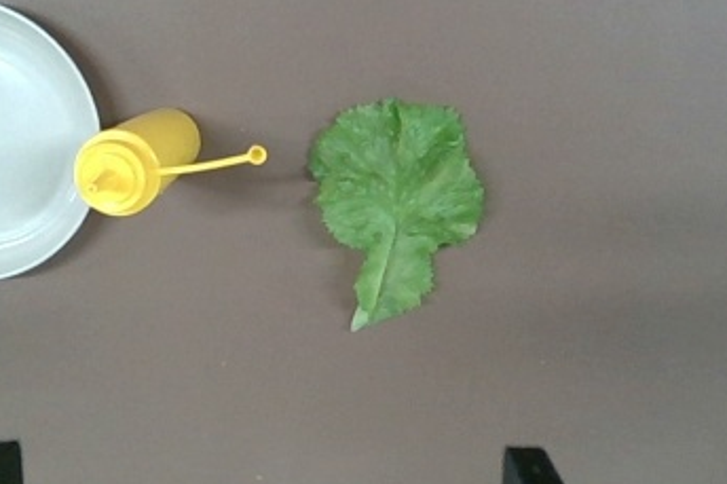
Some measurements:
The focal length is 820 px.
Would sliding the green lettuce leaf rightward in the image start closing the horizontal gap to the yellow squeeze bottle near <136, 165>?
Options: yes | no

no

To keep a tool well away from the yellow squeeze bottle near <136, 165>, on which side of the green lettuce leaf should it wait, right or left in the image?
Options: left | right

right

